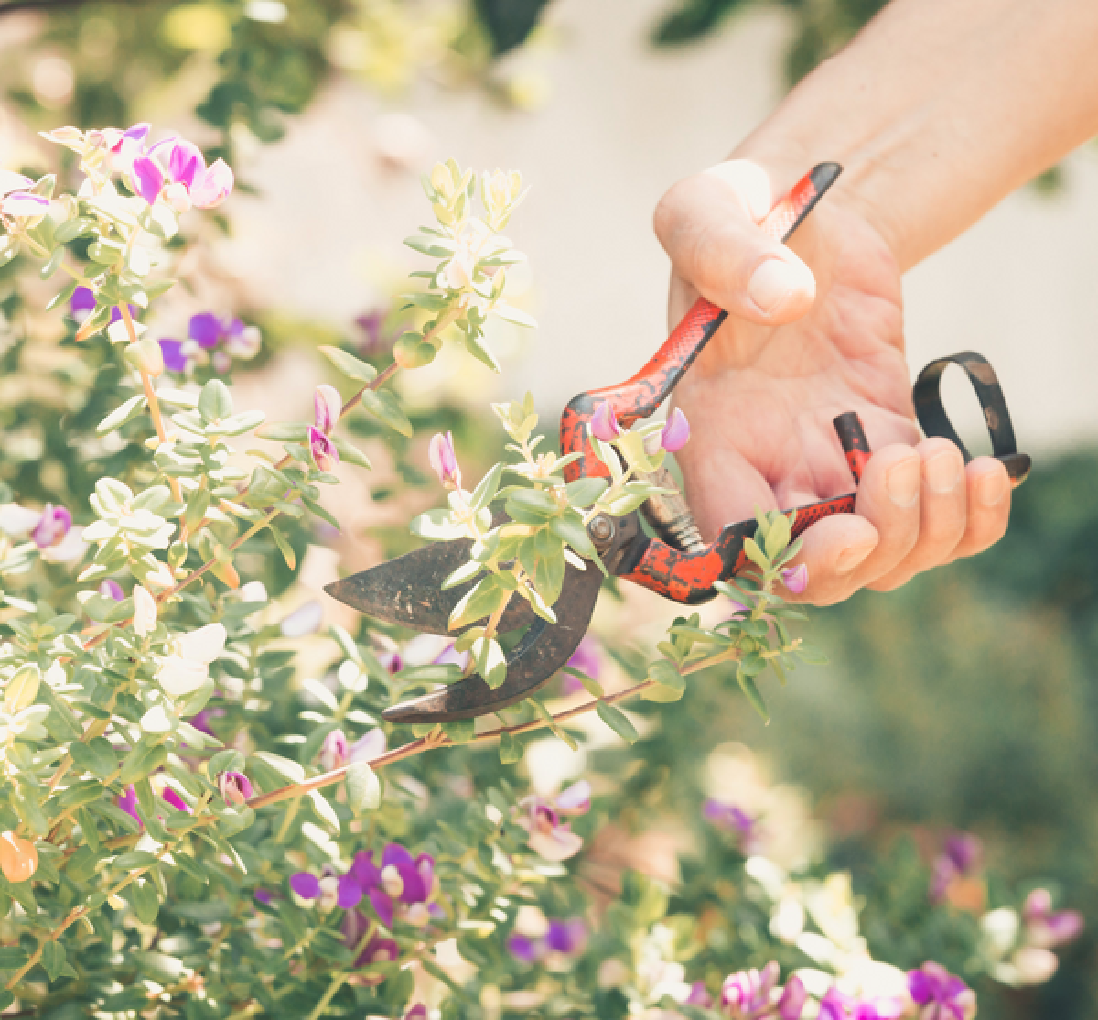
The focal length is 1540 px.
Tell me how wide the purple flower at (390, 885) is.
1.0 inches.
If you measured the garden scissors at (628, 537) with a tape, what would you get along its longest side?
8.2 inches.
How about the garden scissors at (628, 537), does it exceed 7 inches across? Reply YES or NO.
NO.
